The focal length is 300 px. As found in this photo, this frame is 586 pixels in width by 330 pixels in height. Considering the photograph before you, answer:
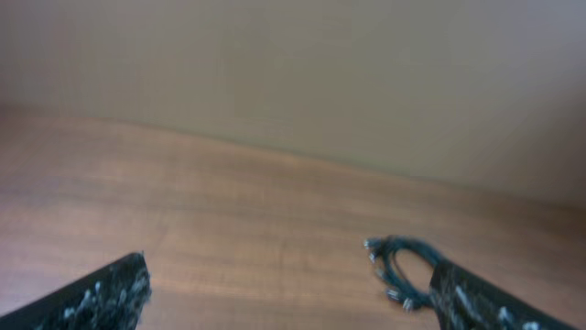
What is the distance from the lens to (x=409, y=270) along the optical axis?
1.494 feet

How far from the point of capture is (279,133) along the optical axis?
0.672 m

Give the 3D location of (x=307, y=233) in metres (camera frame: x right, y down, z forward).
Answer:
(0.022, 0.107, 0.472)

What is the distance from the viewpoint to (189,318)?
0.311 metres

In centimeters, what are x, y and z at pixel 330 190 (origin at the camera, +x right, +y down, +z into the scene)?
(7.4, 4.9, 60.2)

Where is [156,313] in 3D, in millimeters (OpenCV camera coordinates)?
(-144, 154, 307)

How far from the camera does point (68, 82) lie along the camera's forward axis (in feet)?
1.926

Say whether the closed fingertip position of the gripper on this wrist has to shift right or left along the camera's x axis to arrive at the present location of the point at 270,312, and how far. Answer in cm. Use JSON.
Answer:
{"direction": "left", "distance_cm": 2.5}

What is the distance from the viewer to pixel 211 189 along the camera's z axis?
0.509 meters

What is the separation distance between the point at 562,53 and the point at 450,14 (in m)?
0.277

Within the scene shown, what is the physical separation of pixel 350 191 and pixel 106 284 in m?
0.569

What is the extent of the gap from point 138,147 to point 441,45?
24.94 inches

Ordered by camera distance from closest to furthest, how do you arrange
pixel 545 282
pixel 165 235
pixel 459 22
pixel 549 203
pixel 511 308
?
pixel 511 308 → pixel 165 235 → pixel 545 282 → pixel 459 22 → pixel 549 203

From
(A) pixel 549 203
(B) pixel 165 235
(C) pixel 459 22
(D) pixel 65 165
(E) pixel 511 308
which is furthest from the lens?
(A) pixel 549 203

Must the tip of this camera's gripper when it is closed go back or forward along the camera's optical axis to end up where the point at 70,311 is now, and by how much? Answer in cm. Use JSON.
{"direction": "back", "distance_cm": 3.2}

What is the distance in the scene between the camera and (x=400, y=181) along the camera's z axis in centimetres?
71.0

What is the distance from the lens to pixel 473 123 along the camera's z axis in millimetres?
690

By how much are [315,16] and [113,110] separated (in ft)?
1.499

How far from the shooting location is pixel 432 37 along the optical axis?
1.935 feet

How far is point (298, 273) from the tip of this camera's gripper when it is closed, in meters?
0.324

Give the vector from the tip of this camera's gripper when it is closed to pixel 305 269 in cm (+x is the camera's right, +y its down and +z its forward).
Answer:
(1.7, 10.8, 31.3)

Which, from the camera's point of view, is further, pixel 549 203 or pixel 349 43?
pixel 549 203

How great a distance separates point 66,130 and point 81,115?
0.236 feet

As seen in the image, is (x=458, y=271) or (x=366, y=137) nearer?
(x=458, y=271)

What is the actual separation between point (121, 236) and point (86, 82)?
38.7cm

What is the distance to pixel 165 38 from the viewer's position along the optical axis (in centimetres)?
56.2

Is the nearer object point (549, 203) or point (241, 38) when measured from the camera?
point (241, 38)
